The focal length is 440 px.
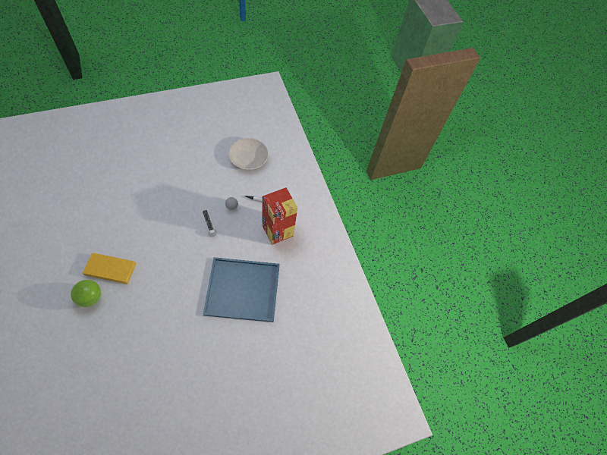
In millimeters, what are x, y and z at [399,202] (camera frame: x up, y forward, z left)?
(152, 2676, -590)

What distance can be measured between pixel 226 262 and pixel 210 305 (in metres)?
0.149

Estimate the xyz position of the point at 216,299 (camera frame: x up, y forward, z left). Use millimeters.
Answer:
(-219, 1314, 262)

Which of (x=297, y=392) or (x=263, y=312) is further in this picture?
(x=263, y=312)

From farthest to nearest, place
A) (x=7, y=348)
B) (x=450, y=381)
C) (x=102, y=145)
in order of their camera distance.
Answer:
(x=450, y=381) > (x=102, y=145) > (x=7, y=348)

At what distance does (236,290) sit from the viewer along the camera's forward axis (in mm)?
1333

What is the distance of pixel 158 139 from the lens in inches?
62.39

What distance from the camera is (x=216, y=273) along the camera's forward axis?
1355mm

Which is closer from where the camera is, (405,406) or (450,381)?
(405,406)

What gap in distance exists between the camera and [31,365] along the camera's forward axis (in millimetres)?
1187

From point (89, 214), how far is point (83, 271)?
0.209 meters

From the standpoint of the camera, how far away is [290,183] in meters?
1.543

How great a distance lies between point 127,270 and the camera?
1.317 metres

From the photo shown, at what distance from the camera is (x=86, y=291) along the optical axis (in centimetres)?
122.5

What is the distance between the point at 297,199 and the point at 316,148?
1.380 m

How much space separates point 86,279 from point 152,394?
41.0 centimetres

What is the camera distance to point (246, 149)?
1.592 meters
